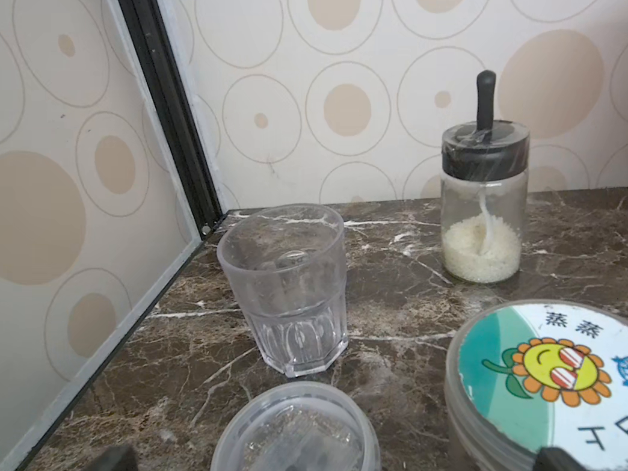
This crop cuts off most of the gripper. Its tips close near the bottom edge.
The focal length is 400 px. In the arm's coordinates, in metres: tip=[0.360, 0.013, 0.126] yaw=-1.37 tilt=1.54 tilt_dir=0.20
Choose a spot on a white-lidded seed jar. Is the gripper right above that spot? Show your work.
White-lidded seed jar: at (558, 376)
Where the gripper would land: below the picture
Gap right in the picture ≈ 0.077 m
Gap up in the picture ≈ 0.047 m
Picture right, in the arm's axes = (cos(yaw), sin(yaw)) = (cos(-1.37), sin(-1.37)) = (0.199, -0.980)
Picture up, in the arm's axes = (-sin(yaw), cos(yaw)) = (0.980, 0.199)
Move = gap right × picture right + gap up × picture up = 0.077 × (0.199, -0.980) + 0.047 × (0.980, 0.199) = (0.061, -0.066) m
Goal = tip + move = (0.360, 0.013) + (0.061, -0.066) = (0.421, -0.053) m
Distance to move = √(0.061² + (-0.066)²) = 0.090 m
Lined up (within 0.02 m)? 0.090 ≥ 0.02, so no
